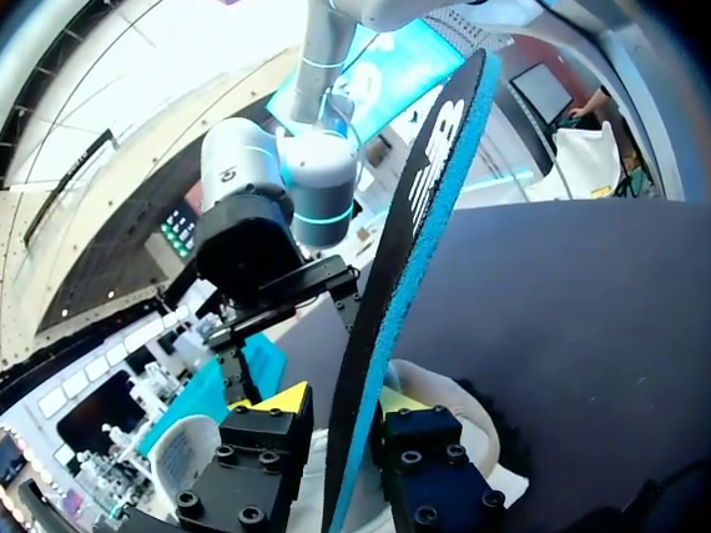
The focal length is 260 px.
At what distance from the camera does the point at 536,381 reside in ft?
0.528

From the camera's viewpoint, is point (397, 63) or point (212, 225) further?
point (397, 63)

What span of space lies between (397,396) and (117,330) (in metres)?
7.593

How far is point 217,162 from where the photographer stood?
0.816ft

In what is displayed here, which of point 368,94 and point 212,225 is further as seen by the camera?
point 368,94

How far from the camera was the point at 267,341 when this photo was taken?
66.6 centimetres

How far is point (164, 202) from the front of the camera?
17.211 feet

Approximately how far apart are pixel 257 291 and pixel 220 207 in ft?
0.242

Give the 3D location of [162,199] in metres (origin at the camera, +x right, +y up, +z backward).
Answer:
(-4.732, 1.772, -5.133)

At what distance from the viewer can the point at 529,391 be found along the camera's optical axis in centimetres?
15.9

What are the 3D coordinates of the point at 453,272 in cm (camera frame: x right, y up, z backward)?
(17.0, -0.9, -43.6)

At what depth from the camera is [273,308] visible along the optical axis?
0.196 m

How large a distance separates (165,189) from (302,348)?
6.549 m

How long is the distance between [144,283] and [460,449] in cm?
815.9

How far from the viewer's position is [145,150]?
3872mm

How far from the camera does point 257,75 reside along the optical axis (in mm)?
4295

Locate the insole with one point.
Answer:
(412, 226)

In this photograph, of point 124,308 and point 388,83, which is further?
point 124,308
